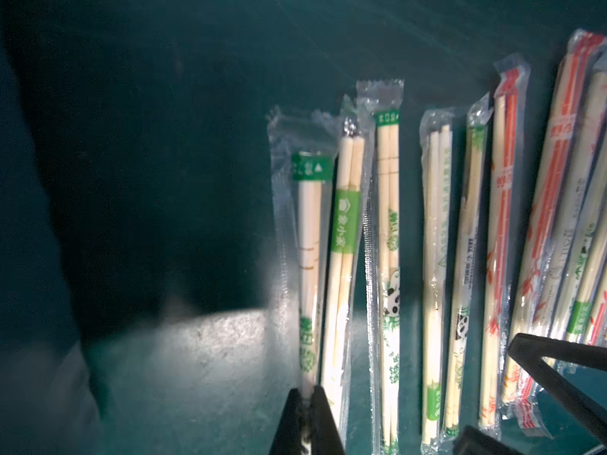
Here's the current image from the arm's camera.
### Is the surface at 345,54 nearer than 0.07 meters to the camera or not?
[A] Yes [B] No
[B] No

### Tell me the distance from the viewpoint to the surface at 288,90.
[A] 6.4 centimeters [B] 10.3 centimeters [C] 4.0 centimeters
[B] 10.3 centimeters

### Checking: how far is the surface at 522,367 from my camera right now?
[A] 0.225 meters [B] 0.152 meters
[B] 0.152 meters

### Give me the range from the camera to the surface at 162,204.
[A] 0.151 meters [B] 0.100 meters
[B] 0.100 meters

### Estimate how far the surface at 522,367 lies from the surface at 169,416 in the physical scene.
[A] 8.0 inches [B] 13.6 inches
[A] 8.0 inches

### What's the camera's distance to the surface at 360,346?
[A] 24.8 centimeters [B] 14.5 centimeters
[B] 14.5 centimeters

